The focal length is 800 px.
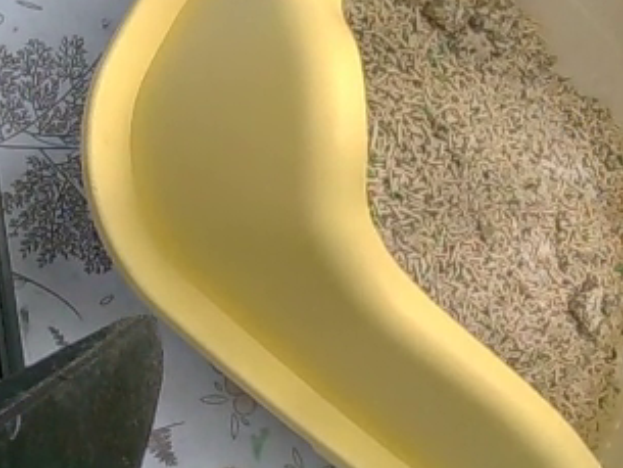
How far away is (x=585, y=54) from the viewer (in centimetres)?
42.1

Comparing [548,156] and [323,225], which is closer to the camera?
[323,225]

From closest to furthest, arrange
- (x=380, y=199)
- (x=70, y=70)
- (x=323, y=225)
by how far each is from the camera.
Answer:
(x=323, y=225) → (x=70, y=70) → (x=380, y=199)

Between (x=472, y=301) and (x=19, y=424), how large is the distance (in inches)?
12.28

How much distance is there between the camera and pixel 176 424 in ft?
1.056

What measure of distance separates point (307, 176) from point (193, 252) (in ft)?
0.185

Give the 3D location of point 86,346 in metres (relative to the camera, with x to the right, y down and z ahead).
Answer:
(-0.034, 0.017, 0.127)

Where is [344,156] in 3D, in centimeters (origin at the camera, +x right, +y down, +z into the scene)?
(0.8, -1.9, 19.4)

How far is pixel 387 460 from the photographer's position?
269 millimetres

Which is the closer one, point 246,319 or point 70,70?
point 246,319

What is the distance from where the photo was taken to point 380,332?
21.2cm

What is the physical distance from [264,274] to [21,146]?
0.130m

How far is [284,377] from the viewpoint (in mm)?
256

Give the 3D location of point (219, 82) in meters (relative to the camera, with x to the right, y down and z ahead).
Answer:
(-0.023, -0.039, 0.210)

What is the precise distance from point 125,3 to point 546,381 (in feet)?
0.897

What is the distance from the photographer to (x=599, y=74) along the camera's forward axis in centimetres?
42.6

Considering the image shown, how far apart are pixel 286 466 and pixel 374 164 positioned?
0.453 ft

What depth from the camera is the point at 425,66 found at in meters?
0.386

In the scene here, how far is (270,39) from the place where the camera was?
199 mm

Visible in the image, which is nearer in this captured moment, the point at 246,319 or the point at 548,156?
the point at 246,319

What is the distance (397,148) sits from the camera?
0.373 m

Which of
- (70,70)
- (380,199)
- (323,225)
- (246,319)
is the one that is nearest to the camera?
(323,225)

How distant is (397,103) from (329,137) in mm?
190
